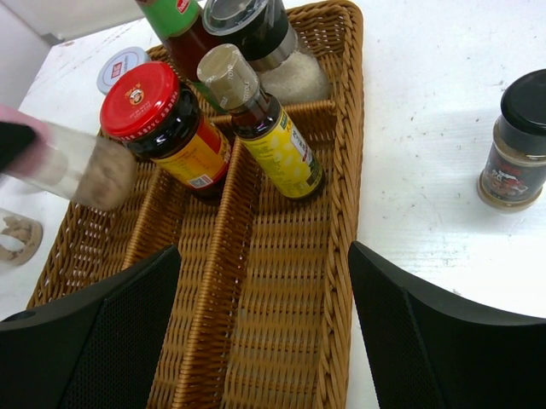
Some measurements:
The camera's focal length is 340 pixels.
The photo places the yellow label at (269, 137) at a depth of 0.22 meters.
The gap from the gripper tips to the black-capped spice jar at (516, 145) is around 0.15 meters.
The separation between the fingertips and the grey-lidded jar at (257, 38) measures 0.17 meters.
